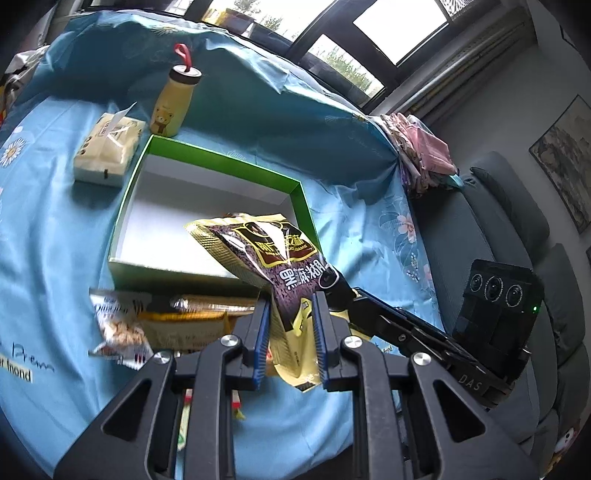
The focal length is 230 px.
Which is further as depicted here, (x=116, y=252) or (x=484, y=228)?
(x=484, y=228)

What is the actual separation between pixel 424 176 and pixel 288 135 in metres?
0.54

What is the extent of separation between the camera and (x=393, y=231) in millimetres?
712

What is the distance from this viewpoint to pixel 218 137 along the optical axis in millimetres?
443

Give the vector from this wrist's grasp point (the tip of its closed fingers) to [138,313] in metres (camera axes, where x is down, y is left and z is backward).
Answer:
(0.038, 0.159, -0.048)

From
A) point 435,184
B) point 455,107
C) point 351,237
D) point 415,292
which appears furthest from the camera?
point 455,107

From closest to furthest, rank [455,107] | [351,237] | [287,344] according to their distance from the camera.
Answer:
[287,344] → [351,237] → [455,107]

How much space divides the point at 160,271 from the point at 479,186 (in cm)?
122.9

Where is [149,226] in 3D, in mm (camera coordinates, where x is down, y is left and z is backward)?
(-20, 196, -256)

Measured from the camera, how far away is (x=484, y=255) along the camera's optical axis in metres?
0.70

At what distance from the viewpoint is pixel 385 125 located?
0.81 m

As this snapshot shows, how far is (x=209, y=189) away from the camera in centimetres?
35.4

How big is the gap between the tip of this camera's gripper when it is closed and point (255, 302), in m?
0.12

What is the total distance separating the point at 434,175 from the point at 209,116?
0.82m

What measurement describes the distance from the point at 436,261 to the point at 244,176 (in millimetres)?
772

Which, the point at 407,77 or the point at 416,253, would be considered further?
the point at 407,77

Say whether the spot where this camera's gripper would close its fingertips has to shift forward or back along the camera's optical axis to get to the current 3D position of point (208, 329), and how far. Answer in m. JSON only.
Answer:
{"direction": "forward", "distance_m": 0.057}

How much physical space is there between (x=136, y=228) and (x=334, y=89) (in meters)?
1.41

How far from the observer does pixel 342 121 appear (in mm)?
589

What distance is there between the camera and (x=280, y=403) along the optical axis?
8.99 inches

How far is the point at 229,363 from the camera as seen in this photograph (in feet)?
0.23

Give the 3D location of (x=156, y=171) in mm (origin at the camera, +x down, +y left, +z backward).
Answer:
(-111, 222, -295)

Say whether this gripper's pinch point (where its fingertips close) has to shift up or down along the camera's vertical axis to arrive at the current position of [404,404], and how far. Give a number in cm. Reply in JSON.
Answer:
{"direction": "down", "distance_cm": 2.3}

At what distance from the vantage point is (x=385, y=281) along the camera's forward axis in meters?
0.55

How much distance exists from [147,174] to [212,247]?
0.906 feet

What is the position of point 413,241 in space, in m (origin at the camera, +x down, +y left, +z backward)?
(0.000, -0.395, -0.696)

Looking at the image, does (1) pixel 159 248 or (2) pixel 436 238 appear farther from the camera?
(2) pixel 436 238
